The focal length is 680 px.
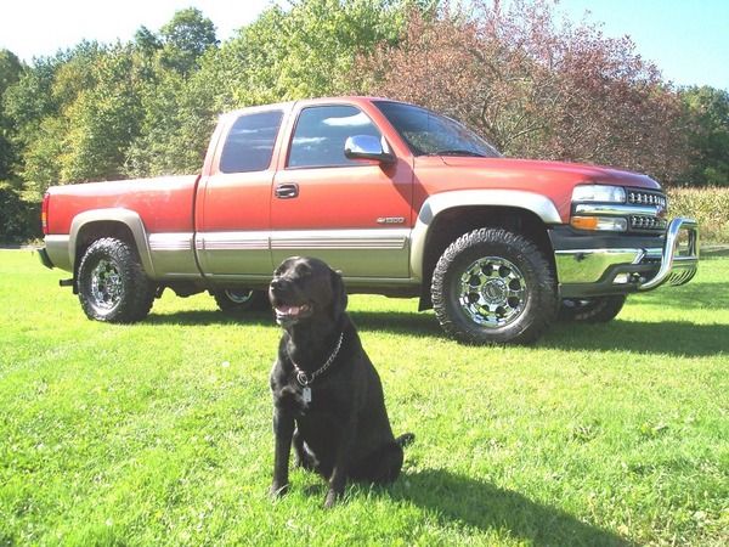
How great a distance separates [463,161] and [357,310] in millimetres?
3109

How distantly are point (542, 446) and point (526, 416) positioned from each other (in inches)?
19.6

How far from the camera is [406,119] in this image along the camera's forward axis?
6289 millimetres

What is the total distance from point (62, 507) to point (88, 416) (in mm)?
1224

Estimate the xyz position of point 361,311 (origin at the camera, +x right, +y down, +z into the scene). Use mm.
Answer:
(-37, 467, 8250)

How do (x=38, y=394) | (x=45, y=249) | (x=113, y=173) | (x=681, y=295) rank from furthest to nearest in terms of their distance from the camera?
(x=113, y=173), (x=681, y=295), (x=45, y=249), (x=38, y=394)

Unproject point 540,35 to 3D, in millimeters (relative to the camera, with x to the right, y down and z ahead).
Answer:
(4123, -5578, 15883)

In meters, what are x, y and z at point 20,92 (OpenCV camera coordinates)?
(-31.83, -16.67, 62.50)

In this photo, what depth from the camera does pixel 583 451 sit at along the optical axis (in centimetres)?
320

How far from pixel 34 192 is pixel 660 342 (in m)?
49.3

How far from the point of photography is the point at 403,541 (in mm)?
2402

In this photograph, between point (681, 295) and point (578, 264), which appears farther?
point (681, 295)

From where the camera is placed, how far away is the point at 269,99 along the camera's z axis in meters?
30.3

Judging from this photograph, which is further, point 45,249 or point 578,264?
point 45,249

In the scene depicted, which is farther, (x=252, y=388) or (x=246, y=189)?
(x=246, y=189)

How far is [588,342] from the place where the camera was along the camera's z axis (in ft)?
19.7

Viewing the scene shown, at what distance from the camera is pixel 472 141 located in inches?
260

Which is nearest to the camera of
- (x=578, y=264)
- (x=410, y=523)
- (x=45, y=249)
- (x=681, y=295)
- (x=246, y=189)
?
(x=410, y=523)

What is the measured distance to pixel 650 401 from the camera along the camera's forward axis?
4.04 meters

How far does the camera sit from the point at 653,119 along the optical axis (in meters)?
16.2

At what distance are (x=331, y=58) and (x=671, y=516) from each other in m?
26.8

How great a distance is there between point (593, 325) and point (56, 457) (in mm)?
5362

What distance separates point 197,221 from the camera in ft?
22.5
